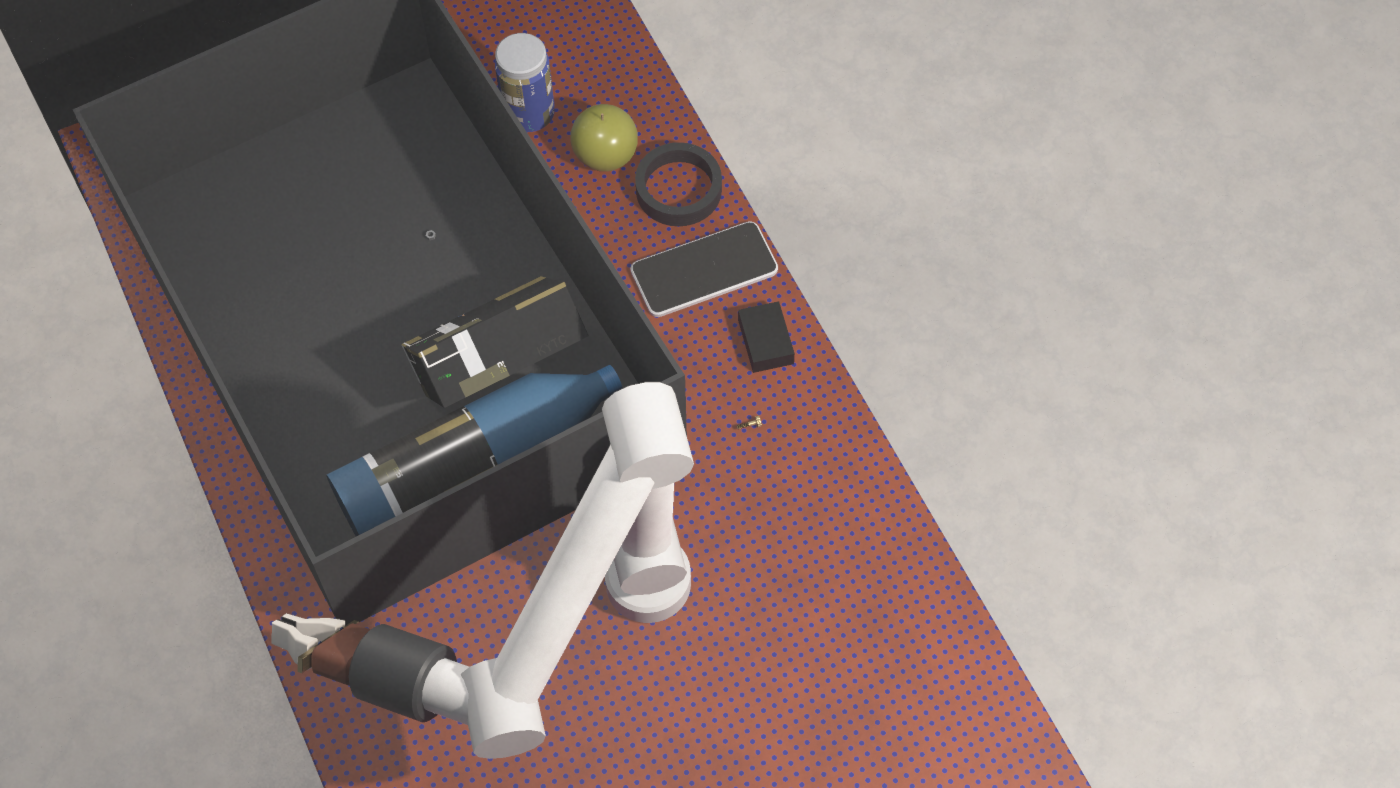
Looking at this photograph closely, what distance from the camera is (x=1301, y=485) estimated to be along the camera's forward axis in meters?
2.859

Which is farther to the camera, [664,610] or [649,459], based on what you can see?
[664,610]

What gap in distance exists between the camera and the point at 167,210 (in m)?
2.307

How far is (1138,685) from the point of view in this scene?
2.724m

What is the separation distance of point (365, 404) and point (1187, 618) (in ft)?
3.936

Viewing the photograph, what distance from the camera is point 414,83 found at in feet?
7.830

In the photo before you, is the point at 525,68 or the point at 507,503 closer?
the point at 507,503

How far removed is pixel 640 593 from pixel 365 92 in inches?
28.85

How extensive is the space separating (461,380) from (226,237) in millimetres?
376

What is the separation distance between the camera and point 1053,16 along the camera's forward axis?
3243mm

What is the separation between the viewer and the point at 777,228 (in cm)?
306.3

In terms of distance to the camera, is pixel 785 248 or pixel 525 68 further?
pixel 785 248

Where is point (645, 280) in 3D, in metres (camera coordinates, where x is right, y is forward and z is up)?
(-0.060, 2.254, 0.124)

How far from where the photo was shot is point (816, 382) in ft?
7.225

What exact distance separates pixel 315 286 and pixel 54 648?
81.1cm

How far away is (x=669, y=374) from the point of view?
2.048m

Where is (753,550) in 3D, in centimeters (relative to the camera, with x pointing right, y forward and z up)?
(5.5, 211.1, -16.0)

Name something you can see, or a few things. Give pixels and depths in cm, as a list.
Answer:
- jar (525, 79): 226.9 cm
